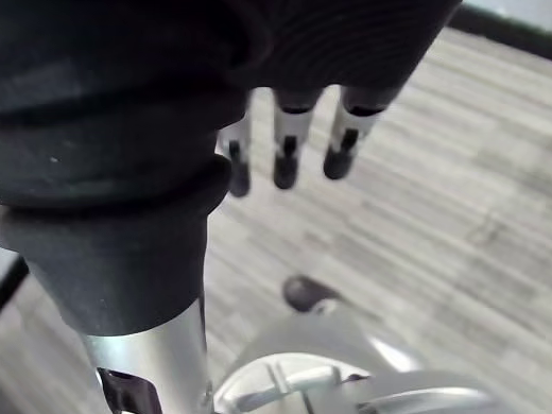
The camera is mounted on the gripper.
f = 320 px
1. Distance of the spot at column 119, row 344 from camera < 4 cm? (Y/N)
N
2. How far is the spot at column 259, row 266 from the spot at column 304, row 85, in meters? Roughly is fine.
0.54
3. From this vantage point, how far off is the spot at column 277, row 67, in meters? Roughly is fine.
0.07
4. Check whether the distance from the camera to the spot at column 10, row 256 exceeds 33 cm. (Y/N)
Y
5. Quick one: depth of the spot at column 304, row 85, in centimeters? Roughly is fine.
8
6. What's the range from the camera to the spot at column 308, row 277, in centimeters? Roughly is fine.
58
